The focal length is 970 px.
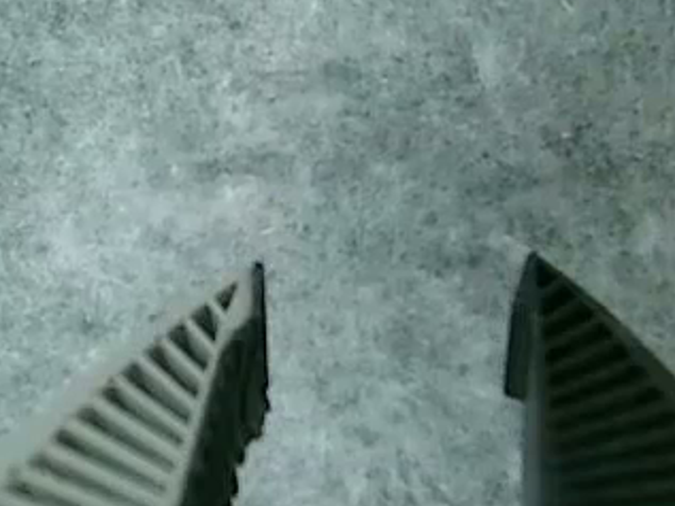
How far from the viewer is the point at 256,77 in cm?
16.6

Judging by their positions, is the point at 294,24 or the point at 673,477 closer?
the point at 673,477

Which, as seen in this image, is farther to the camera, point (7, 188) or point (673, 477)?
point (7, 188)

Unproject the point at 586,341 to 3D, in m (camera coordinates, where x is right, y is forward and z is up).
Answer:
(0.028, 0.112, -0.010)

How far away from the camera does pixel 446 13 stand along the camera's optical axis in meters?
0.17

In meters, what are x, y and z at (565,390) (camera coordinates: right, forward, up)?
(0.024, 0.105, -0.015)

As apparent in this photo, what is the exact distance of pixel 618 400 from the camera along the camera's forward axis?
0.10m

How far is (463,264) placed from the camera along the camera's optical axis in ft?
0.56

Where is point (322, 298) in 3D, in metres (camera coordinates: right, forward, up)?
(-0.003, 0.172, -0.008)

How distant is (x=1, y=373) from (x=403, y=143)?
8.1cm

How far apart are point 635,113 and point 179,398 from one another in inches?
4.00

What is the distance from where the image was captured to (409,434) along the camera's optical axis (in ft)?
0.57

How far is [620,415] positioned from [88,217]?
10.2 centimetres

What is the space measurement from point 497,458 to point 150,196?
76mm

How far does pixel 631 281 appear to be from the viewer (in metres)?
0.17

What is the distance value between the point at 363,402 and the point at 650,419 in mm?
80

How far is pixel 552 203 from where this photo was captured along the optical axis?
0.555ft

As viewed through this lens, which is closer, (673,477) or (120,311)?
(673,477)

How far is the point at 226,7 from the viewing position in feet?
0.54

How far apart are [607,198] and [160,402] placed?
0.314 ft

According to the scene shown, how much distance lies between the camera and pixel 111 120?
6.55 inches
